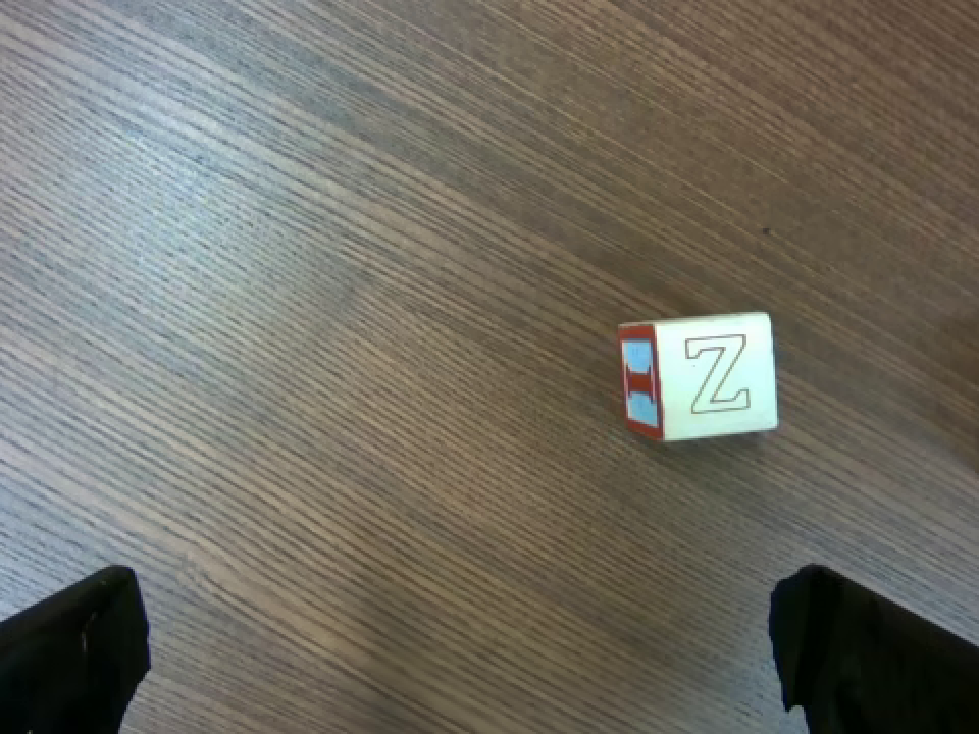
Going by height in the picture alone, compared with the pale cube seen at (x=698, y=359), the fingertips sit lower.
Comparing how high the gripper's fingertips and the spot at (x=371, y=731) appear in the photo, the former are higher.
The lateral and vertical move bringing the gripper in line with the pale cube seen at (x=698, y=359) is 0.056 m to the right and 0.002 m up.
